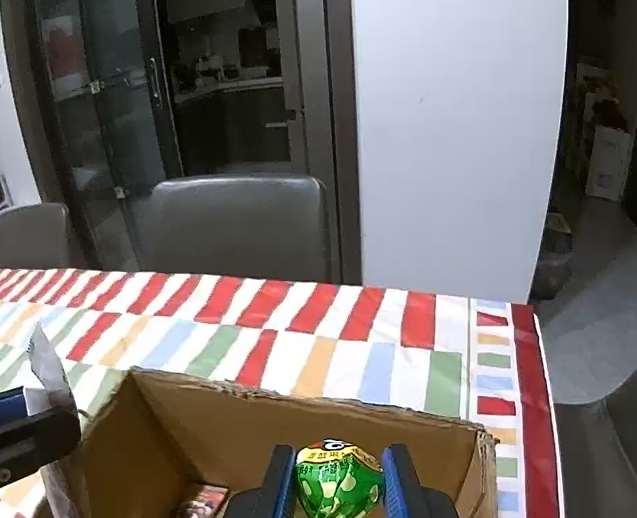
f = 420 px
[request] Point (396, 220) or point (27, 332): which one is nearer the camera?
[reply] Pretty sure it's point (27, 332).
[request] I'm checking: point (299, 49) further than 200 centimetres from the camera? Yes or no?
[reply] no
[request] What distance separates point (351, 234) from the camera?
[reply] 141.5 centimetres from the camera.
